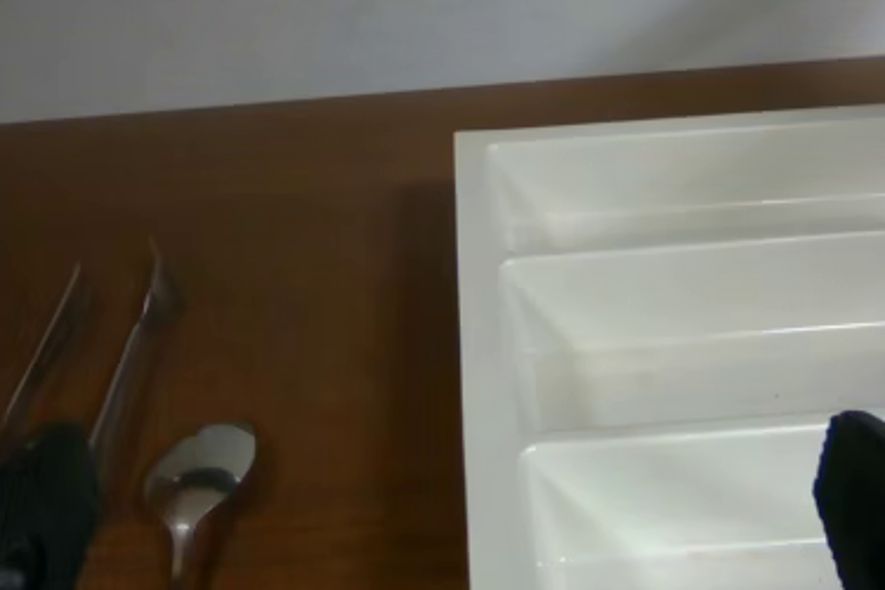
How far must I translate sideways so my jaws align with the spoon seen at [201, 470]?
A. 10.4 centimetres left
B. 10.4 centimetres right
A
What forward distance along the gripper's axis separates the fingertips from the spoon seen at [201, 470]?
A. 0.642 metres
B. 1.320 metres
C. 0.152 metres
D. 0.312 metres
C
